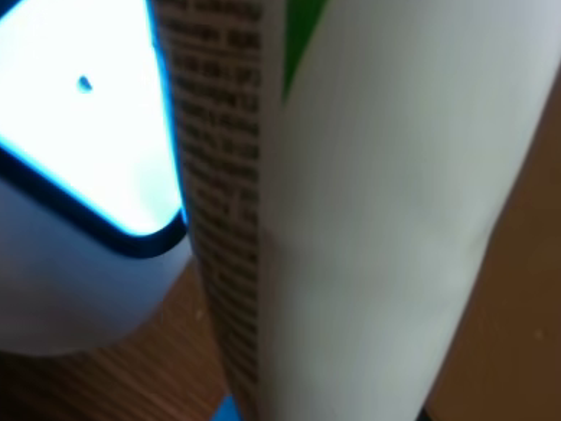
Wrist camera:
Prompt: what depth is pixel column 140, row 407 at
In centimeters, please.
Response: Depth: 18.8 centimeters.

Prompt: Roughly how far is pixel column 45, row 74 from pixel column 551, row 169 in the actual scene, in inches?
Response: My estimate is 8.6 inches.

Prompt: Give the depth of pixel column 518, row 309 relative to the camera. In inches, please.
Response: 11.5 inches, roughly.

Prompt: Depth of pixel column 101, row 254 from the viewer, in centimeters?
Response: Estimated at 12.9 centimeters.

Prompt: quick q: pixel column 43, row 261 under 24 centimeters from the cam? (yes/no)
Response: yes

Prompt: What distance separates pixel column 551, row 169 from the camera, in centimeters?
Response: Estimated at 22.0 centimeters.

